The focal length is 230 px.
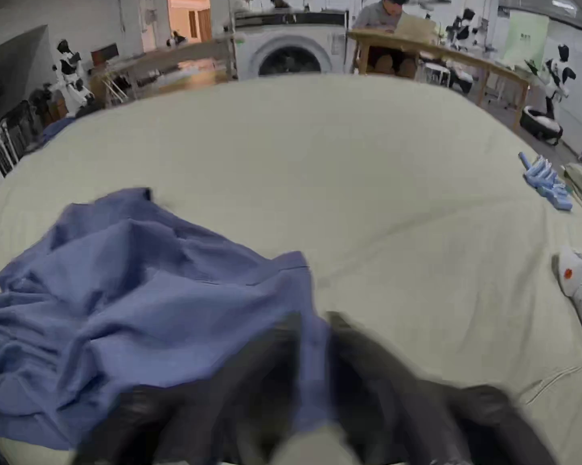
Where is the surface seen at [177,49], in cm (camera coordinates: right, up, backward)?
(-66.3, 98.6, -89.6)

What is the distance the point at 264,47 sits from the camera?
2.994 ft

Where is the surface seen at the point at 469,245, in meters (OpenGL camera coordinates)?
(0.185, -0.018, -0.190)

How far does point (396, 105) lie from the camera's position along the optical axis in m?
0.454

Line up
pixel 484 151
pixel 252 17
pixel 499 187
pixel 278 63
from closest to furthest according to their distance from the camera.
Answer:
pixel 499 187 < pixel 484 151 < pixel 252 17 < pixel 278 63

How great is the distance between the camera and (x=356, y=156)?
11.88 inches

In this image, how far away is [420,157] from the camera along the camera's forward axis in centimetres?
29.8

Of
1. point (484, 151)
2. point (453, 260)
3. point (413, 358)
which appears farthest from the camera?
point (484, 151)

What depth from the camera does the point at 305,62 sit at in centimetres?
99.5

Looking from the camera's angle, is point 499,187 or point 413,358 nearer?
point 413,358

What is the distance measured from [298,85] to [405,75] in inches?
58.95

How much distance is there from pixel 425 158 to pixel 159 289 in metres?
0.364

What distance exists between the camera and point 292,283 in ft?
0.465

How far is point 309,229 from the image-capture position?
218mm

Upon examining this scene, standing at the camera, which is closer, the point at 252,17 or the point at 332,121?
the point at 332,121

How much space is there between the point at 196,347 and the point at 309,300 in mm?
73

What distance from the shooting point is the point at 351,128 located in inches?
14.29

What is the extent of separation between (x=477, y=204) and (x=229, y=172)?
0.330 meters

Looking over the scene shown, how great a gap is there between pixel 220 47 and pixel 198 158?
1163 mm

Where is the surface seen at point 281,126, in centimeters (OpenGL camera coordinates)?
(-1.9, 18.5, -37.3)

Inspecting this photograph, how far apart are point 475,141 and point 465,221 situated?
0.288 m

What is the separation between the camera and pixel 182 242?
0.154m

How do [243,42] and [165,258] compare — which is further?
[243,42]
